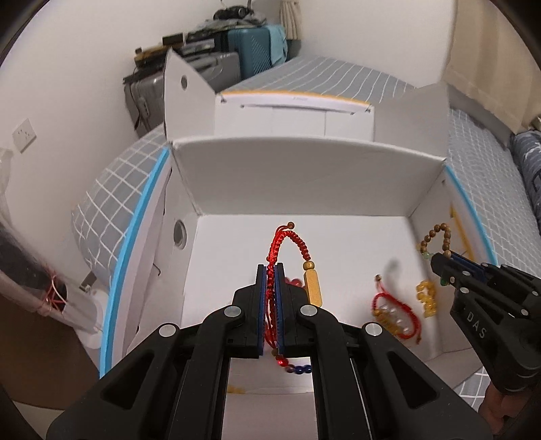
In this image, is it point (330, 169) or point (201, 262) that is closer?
point (330, 169)

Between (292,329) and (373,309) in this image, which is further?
(373,309)

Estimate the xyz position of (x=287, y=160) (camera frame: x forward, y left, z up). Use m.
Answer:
(0.209, -0.019, 0.064)

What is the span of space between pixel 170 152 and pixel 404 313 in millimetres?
324

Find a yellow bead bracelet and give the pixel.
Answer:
(426,298)

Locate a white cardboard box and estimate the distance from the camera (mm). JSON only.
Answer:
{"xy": [304, 176], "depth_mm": 227}

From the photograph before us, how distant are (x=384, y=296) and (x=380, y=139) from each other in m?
0.320

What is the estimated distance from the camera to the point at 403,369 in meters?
0.040

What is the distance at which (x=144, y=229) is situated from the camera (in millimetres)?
142

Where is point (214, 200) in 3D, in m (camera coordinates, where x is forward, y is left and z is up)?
(0.258, 0.070, 0.027)

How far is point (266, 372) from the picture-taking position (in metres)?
0.171

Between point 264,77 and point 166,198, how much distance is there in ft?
2.601

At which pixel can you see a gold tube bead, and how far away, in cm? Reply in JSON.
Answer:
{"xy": [312, 282], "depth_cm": 12.8}

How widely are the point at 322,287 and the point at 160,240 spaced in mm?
179

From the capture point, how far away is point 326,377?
0.041 m

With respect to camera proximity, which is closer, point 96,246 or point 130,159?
point 96,246

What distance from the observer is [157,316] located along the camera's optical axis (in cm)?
15.3

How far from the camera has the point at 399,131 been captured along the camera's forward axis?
0.295 meters

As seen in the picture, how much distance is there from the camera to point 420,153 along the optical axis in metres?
0.189

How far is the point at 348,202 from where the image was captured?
260 millimetres
